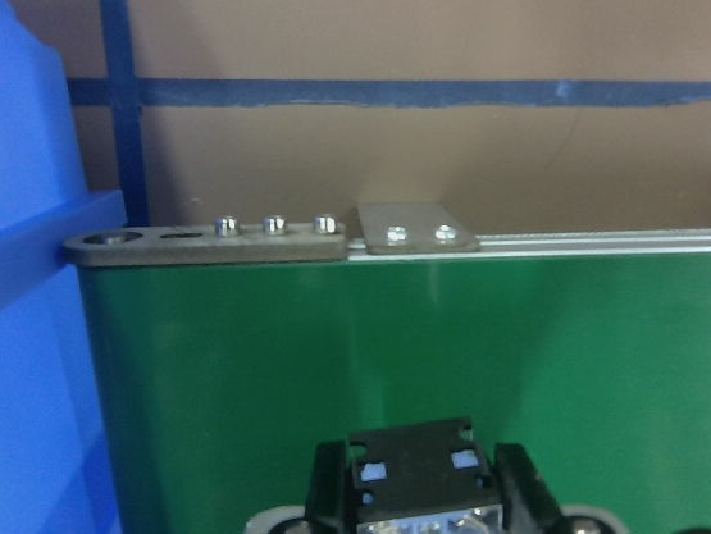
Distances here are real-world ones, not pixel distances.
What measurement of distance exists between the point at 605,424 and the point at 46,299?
177mm

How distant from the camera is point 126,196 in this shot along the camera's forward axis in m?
0.239

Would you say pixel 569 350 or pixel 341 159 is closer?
pixel 569 350

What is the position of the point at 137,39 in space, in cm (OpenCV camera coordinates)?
(-8.1, -8.5, 22.3)

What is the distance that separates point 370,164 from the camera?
0.238m

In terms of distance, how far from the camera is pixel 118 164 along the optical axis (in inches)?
9.26

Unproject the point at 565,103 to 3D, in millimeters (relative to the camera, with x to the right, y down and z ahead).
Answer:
(83, -65, 233)

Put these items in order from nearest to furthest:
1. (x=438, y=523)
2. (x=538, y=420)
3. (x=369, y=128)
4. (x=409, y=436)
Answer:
(x=438, y=523)
(x=409, y=436)
(x=538, y=420)
(x=369, y=128)

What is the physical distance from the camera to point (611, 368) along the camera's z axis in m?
0.184

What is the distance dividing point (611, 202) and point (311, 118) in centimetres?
12.9

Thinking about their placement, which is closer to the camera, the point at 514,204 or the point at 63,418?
the point at 63,418

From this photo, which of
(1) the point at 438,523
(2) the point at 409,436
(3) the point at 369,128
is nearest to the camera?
(1) the point at 438,523

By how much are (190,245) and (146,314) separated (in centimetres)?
2.4

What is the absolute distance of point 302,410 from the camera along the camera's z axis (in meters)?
0.184

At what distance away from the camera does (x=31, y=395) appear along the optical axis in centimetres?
17.3

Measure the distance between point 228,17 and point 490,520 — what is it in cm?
19.1

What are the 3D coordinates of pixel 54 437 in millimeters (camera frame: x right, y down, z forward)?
(-92, 52, 183)

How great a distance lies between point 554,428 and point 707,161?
0.137m

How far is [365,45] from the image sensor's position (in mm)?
225

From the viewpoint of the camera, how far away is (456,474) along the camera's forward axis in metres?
0.151

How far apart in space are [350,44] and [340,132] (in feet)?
0.108

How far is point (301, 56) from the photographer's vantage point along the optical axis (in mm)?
226
